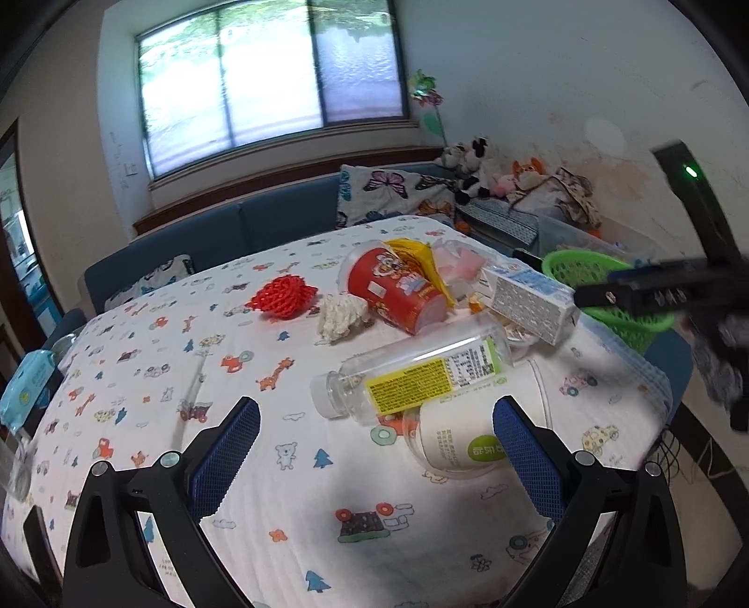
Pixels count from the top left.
[request] If a wiper moved rightward across the whole photo, which would it pass later, the crumpled tissue or the white paper cup?
[reply] the white paper cup
[request] If a robot misplaced the white paper cup onto the crumpled tissue's location, which direction in the image fixes it, left or right?
[reply] right
[request] If y increases upward from the bottom of the image, is the y of the white paper cup minus the y of the crumpled tissue negative or positive?
[reply] negative
